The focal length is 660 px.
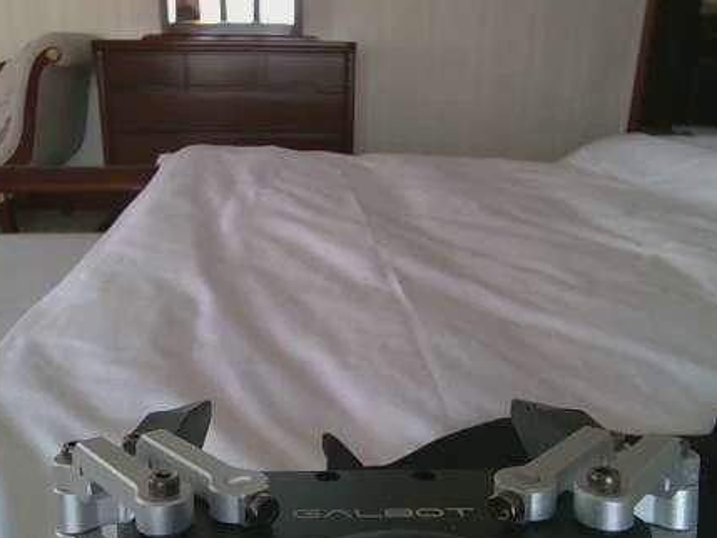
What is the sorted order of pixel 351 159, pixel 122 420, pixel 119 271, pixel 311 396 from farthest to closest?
pixel 351 159 → pixel 119 271 → pixel 311 396 → pixel 122 420

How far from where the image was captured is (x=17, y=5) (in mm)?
3113

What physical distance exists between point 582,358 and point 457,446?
8.19 inches

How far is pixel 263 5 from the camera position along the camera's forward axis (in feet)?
10.603

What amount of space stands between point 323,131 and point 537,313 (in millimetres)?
2472

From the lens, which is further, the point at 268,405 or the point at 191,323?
the point at 191,323

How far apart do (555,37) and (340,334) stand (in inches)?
130.37

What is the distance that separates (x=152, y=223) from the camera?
0.972 m

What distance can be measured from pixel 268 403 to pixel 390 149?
10.367ft

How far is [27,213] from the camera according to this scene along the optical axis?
10.072 feet

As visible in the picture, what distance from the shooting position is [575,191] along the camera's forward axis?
49.11 inches

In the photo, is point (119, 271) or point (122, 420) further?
point (119, 271)

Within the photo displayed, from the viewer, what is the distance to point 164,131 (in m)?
2.934

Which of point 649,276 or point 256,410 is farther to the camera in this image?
point 649,276

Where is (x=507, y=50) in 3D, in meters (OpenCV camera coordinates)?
(0.776, -1.142, 3.471)

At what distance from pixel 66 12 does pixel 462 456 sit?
11.148ft

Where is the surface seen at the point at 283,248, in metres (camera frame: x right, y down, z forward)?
(-0.099, -0.027, 0.860)

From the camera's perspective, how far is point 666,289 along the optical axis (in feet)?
2.523

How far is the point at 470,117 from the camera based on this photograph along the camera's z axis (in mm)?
3556

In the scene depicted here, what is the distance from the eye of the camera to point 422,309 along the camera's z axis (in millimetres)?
660

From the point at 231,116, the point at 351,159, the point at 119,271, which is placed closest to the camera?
the point at 119,271

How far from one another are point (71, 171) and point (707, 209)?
52.55 inches

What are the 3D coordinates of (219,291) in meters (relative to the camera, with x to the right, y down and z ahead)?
(-0.148, 0.024, 0.698)
